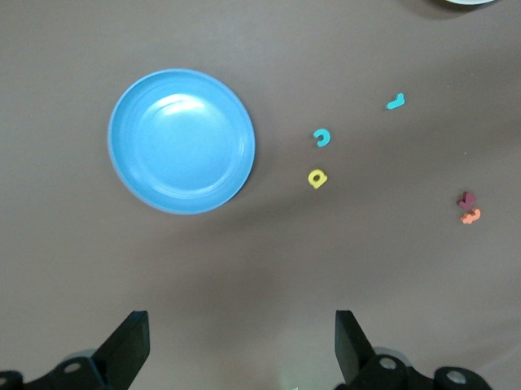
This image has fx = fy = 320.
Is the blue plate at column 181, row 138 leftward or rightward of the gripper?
Left.
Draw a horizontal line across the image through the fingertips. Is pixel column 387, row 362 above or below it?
Pixel column 387, row 362 appears below the fingertips in the image.
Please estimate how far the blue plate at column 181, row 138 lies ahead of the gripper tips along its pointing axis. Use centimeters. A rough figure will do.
29 cm more.
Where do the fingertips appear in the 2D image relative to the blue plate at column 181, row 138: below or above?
In the 2D image, the fingertips are below the blue plate at column 181, row 138.
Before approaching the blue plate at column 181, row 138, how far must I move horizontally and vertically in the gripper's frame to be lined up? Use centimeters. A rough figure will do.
It's 10 cm to the left and 12 cm up in the gripper's frame.
